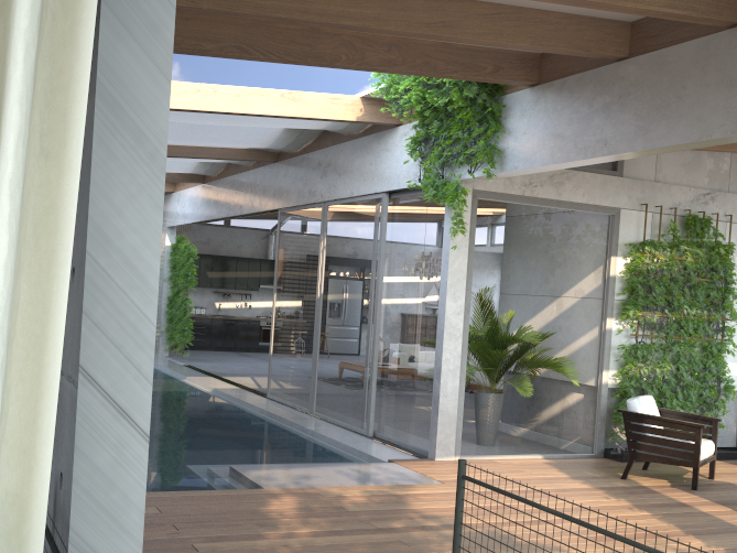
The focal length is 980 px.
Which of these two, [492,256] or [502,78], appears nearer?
[502,78]

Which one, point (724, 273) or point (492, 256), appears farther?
point (724, 273)

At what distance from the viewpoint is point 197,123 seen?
11201mm

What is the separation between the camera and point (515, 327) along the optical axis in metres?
9.78

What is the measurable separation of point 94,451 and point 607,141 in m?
6.02

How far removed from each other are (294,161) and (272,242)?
427 inches

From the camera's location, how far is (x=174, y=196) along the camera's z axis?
67.0 feet

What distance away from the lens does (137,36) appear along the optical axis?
1884 mm

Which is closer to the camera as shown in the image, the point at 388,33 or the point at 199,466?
the point at 388,33

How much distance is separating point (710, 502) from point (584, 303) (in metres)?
2.72

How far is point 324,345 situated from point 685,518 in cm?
584

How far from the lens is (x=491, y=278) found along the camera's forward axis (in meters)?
9.66

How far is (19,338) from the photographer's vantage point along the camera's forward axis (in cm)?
174

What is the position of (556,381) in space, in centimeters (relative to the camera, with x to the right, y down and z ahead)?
(195, 109, 1000)

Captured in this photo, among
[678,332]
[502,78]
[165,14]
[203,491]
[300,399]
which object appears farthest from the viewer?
[300,399]

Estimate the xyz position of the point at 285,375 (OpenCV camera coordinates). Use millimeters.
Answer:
(-1137, 1364, 13509)

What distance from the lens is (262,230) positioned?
24.5m

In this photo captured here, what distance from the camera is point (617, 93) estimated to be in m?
7.19

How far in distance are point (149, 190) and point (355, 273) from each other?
9625 millimetres

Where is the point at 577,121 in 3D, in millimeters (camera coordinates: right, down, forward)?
(1637, -1208, 7624)

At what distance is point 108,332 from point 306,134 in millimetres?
11256

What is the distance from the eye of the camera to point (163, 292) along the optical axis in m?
20.9

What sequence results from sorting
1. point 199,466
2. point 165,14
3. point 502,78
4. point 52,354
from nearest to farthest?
1. point 52,354
2. point 165,14
3. point 502,78
4. point 199,466
